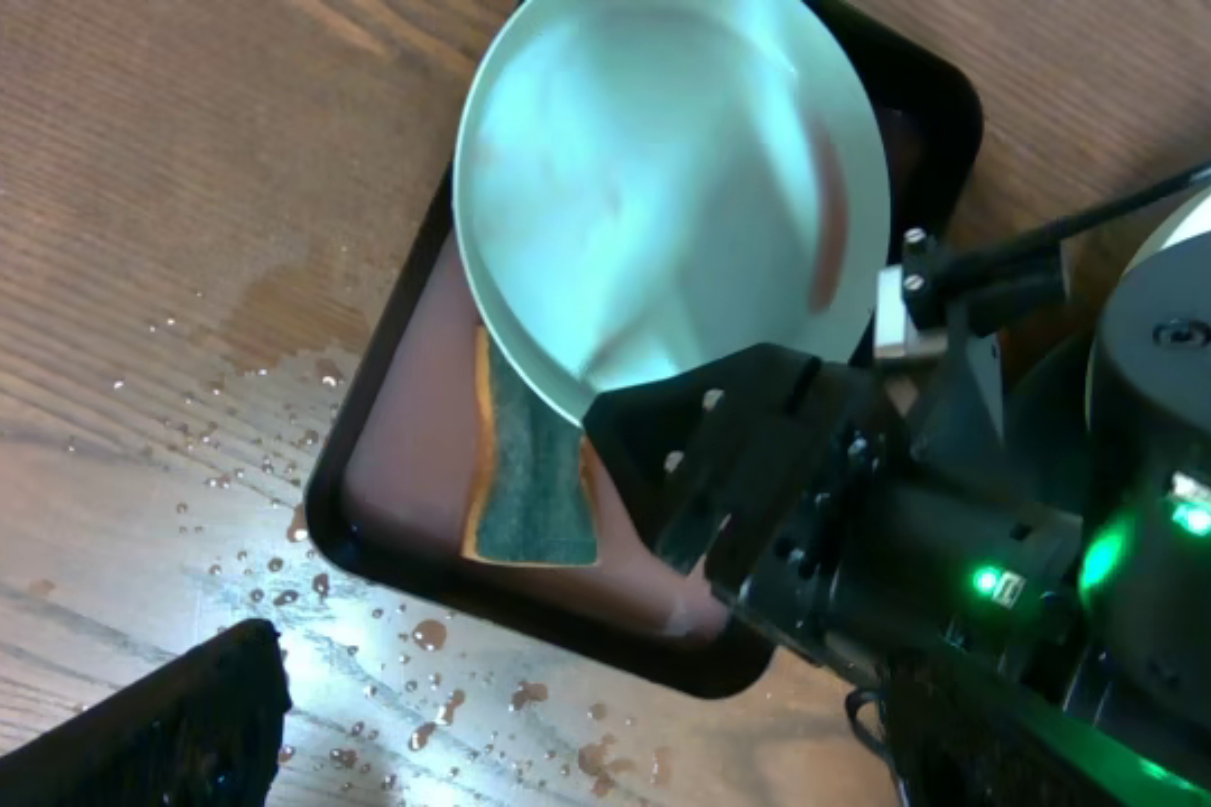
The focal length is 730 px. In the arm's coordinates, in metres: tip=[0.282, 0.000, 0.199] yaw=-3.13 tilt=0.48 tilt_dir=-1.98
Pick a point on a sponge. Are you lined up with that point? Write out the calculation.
Sponge: at (530, 485)
Going straight down, the gripper lands at: (477, 478)
Error right in the image ≈ 0.019 m
Error up in the image ≈ -0.002 m
Image right, in the arm's axes = (cos(yaw), sin(yaw)) = (cos(-3.13), sin(-3.13)) = (-1.000, -0.012)
Image up, in the arm's axes = (-sin(yaw), cos(yaw)) = (0.012, -1.000)
Move = error right × image right + error up × image up = 0.019 × (-1.000, -0.012) + (-0.002) × (0.012, -1.000) = (-0.019, 0.002) m
Target = tip + move = (0.282, 0.000) + (-0.019, 0.002) = (0.263, 0.002) m
Distance to move = √((-0.019)² + 0.002²) = 0.019 m
Lined up (within 0.02 m)? 0.019 < 0.02, so yes
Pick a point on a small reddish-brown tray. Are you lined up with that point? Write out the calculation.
Small reddish-brown tray: at (411, 449)
Going straight down, the gripper lands at: (477, 478)
Error right in the image ≈ -0.027 m
Error up in the image ≈ 0.011 m
Image right, in the arm's axes = (cos(yaw), sin(yaw)) = (cos(-3.13), sin(-3.13)) = (-1.000, -0.012)
Image up, in the arm's axes = (-sin(yaw), cos(yaw)) = (0.012, -1.000)
Move = error right × image right + error up × image up = -0.027 × (-1.000, -0.012) + 0.011 × (0.012, -1.000) = (0.027, -0.011) m
Target = tip + move = (0.282, 0.000) + (0.027, -0.011) = (0.309, -0.011) m
Distance to move = √(0.027² + (-0.011)²) = 0.029 m
Lined up (within 0.02 m)? 0.029 ≥ 0.02, so no
